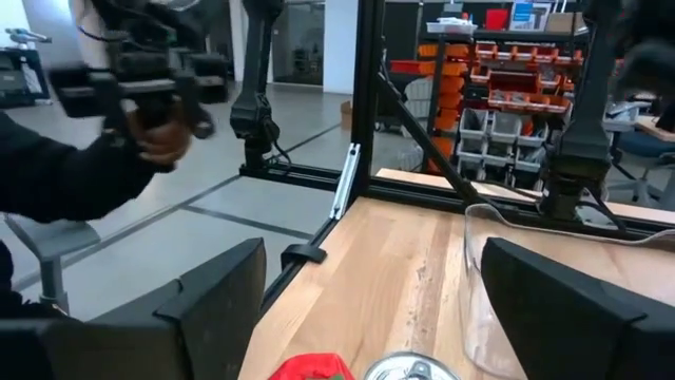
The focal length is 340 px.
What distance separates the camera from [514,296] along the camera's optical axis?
8.8 centimetres

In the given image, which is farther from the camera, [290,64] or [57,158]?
[290,64]

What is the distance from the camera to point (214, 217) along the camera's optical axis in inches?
87.20

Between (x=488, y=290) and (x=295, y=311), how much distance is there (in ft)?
1.058

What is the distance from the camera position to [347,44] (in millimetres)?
5251

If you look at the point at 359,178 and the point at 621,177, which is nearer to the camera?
the point at 359,178

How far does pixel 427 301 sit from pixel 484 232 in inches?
8.54

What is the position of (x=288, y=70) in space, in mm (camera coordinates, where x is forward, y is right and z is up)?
(5713, -839, 2035)

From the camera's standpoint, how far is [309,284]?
0.436m

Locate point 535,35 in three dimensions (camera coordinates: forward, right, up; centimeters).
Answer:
(185.7, 107.5, 85.7)

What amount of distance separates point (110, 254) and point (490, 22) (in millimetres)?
2507

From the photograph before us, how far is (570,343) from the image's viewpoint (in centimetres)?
7.0

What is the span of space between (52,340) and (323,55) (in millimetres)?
5819

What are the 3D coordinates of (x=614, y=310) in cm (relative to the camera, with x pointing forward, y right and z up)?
(6.1, 4.9, -2.1)

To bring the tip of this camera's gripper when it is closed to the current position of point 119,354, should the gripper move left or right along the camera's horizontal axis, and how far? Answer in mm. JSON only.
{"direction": "left", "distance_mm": 40}

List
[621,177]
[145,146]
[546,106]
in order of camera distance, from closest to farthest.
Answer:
[145,146]
[546,106]
[621,177]

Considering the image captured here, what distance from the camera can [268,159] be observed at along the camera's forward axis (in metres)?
0.763

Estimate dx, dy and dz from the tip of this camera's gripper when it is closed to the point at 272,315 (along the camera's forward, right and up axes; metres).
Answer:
(0.276, -0.085, -0.120)

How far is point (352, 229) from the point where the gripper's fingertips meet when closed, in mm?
461

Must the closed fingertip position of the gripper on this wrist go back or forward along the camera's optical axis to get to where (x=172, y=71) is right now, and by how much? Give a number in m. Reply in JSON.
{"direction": "forward", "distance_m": 0.238}

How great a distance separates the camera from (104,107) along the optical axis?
346 millimetres

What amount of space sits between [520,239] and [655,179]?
3.040 metres

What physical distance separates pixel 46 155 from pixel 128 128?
165mm

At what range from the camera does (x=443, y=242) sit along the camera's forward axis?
21.25 inches

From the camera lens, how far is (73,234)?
2.077ft

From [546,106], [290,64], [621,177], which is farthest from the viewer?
[290,64]

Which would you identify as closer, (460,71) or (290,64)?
(460,71)
